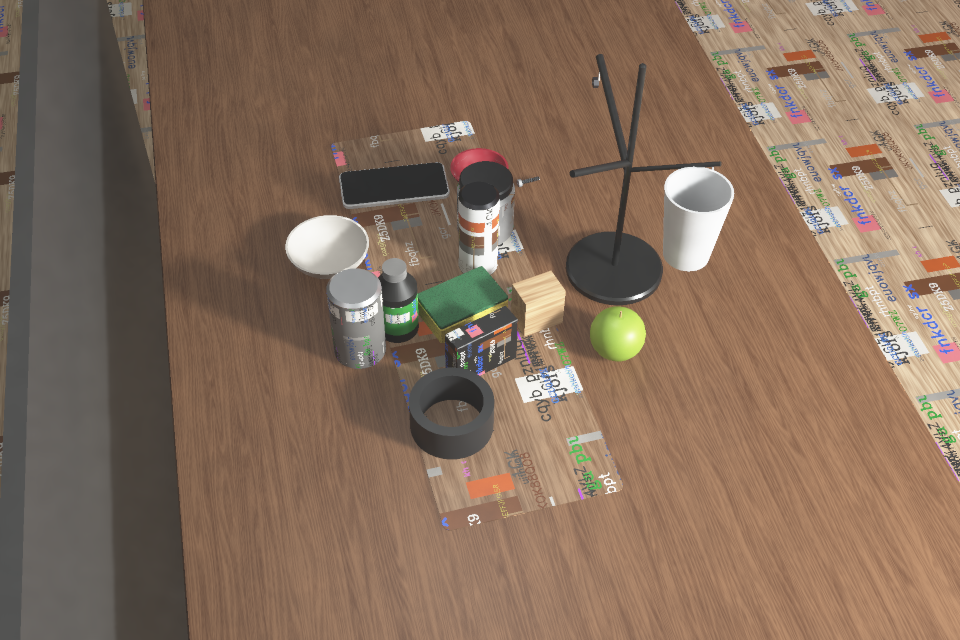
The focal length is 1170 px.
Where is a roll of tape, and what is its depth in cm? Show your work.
Position in the image: (445, 390)
Endpoints: (451, 368), (451, 459)
Apparent size = 459 − 368 = 91 px
Real size ≈ 11.1 cm
Depth = focal length × real size ÷ apparent size = 1170 × 11.1 ÷ 91 = 142.7 cm
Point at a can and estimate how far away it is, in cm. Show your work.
Position in the image: (356, 318)
Endpoints: (330, 322), (383, 315)
Apparent size = √((383 − 330)² + (322 − 315)²) = 53 px
Real size ≈ 6.5 cm
Depth = focal length × real size ÷ apparent size = 1170 × 6.5 ÷ 53 = 143.5 cm
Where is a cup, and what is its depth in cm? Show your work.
Position in the image: (693, 227)
Endpoints: (697, 269), (699, 168)
Apparent size = √((699 − 697)² + (269 − 168)²) = 101 px
Real size ≈ 12.3 cm
Depth = focal length × real size ÷ apparent size = 1170 × 12.3 ÷ 101 = 142.5 cm
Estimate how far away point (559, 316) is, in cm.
151.4
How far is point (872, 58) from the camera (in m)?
3.03
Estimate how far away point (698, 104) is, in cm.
183.1
